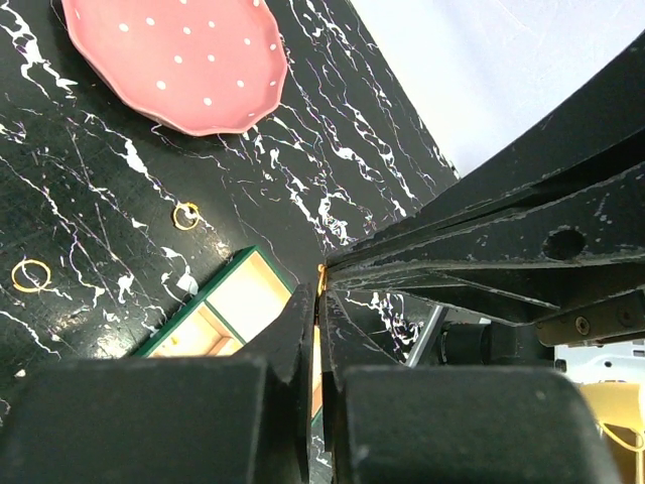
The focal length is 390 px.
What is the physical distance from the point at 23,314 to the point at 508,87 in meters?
0.618

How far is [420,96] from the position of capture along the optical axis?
1.954ft

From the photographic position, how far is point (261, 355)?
82 mm

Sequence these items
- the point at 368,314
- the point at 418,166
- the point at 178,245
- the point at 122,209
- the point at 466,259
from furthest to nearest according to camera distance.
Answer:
the point at 418,166, the point at 368,314, the point at 178,245, the point at 122,209, the point at 466,259

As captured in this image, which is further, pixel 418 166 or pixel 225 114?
pixel 418 166

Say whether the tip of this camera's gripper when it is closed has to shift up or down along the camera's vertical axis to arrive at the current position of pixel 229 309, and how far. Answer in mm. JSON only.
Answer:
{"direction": "down", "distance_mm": 35}

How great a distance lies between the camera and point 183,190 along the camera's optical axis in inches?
13.20

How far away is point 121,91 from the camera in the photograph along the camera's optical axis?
29.7 cm

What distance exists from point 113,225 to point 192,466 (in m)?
0.300

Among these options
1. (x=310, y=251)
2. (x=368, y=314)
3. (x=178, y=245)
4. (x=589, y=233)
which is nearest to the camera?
(x=589, y=233)

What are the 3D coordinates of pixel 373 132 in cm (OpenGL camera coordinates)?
(6.4, 14.7, -51.0)

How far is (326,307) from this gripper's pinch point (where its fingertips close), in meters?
0.028

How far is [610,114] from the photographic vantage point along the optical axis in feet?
0.294

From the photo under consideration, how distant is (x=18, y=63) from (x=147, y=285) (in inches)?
7.10

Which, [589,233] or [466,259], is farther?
[466,259]

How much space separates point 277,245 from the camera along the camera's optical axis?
388mm

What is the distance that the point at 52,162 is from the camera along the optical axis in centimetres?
27.7

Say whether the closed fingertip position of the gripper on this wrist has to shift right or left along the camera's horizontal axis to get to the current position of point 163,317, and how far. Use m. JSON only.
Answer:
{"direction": "left", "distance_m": 0.124}

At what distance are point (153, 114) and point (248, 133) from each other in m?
0.101

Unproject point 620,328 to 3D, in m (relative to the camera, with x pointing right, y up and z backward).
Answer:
(0.094, -0.026, -0.123)

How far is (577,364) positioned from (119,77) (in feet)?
1.581

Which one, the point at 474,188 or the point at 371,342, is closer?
the point at 371,342

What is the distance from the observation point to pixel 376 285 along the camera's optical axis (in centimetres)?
13.8

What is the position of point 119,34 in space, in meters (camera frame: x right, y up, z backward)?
(-0.164, 0.169, -0.312)

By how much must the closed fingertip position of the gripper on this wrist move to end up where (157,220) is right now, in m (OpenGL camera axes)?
(-0.133, 0.040, -0.168)

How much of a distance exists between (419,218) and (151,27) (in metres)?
0.323

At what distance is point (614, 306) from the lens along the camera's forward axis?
0.400ft
